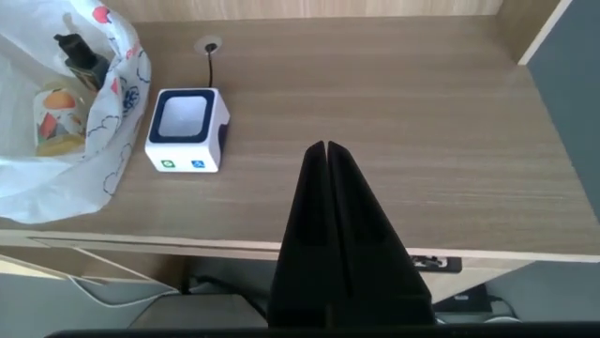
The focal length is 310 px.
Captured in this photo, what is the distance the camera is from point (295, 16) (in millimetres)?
640

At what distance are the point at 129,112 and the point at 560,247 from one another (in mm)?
609

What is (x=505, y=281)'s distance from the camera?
1027mm

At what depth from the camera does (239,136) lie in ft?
1.608

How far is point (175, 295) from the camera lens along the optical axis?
40.59 inches

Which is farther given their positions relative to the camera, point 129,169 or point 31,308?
point 31,308

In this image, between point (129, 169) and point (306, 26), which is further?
point (306, 26)

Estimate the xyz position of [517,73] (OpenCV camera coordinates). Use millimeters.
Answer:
(378, -162, 532)

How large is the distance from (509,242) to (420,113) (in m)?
0.224

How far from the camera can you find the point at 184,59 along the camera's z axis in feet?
1.963

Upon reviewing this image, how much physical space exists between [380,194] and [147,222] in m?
0.323

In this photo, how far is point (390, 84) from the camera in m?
0.532

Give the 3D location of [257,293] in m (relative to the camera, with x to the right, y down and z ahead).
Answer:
(-0.143, 0.425, 1.028)

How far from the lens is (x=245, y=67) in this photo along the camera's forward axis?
1.889 ft

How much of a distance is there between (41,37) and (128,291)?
0.901m

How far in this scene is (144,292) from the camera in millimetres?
1070

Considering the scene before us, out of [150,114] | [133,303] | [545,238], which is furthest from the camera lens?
[133,303]

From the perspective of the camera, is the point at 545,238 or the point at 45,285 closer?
the point at 545,238

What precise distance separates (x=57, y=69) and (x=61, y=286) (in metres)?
0.977

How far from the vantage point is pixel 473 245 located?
38.5 cm

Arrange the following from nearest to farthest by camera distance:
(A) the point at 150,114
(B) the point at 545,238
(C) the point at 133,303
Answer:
(B) the point at 545,238 < (A) the point at 150,114 < (C) the point at 133,303

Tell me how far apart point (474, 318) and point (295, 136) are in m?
0.890

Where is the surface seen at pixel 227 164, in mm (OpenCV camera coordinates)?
(-109, -3, 463)
